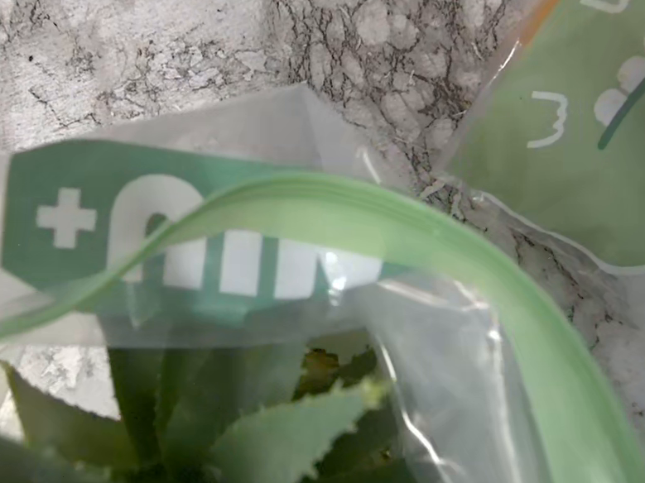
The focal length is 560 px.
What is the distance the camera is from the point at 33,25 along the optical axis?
0.355 m

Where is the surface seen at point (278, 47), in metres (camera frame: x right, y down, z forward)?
(-0.031, -0.121, 0.366)

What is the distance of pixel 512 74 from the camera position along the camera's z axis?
277 mm

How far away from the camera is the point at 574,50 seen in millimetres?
270

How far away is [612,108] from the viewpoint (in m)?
0.272

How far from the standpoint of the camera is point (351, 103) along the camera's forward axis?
359mm

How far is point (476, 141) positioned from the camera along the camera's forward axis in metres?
0.288

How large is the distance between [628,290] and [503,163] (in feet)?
0.378

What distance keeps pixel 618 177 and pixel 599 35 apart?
0.062 metres

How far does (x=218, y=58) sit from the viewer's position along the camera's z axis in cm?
36.0

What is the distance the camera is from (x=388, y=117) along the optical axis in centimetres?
35.8

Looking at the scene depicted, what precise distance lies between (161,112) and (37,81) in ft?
0.284

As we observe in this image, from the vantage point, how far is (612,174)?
0.281m

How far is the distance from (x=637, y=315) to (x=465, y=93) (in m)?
0.155

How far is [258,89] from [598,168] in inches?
7.72

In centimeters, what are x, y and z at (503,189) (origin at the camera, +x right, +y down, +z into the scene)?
(8.7, -2.5, 28.9)

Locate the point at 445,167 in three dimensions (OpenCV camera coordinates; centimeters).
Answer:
(6.3, -3.7, 30.5)
